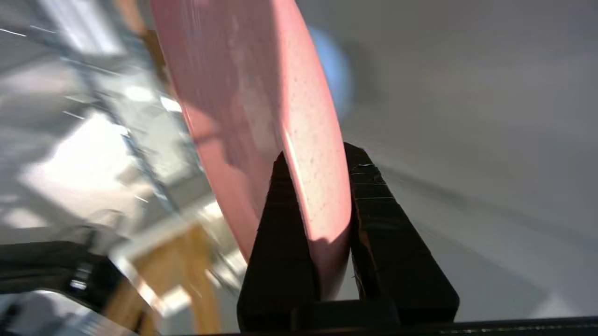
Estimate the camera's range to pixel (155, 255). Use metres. 0.243
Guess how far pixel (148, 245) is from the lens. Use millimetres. 241
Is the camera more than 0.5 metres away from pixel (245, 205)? nope
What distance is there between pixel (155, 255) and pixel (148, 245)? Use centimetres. 1.0
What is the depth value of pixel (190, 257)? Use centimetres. 24.9
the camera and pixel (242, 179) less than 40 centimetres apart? yep
